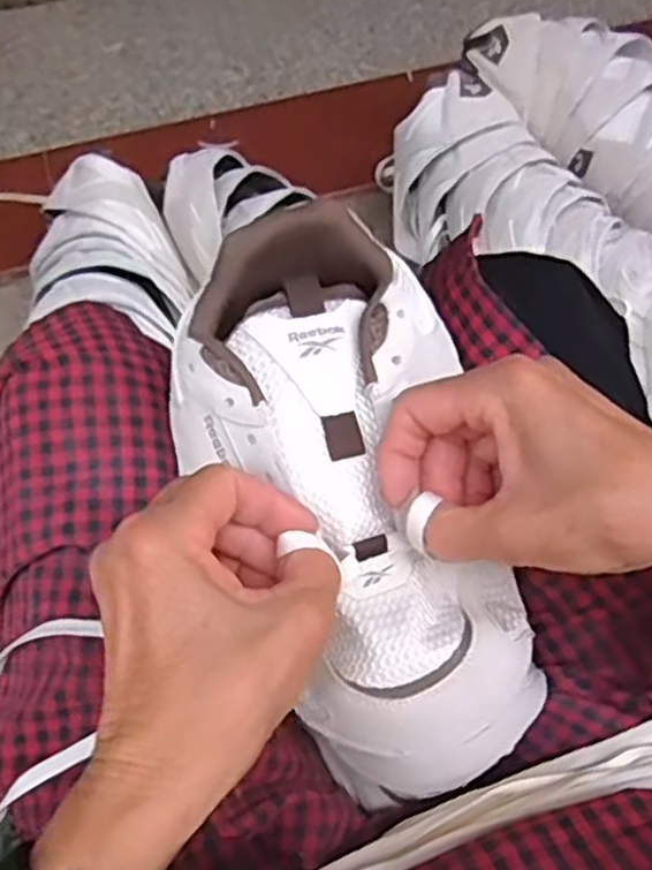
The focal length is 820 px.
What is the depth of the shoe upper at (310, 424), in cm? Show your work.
Opposite edges: (234, 232), (489, 770)
Actual span ~ 26.7 cm
Span in pixels = sqrt((489 - 234)**2 + (770 - 232)**2) = 595 px
Distance from the camera = focal length * actual span / span in pixels = 820 * 26.7 / 595 = 36.8 cm
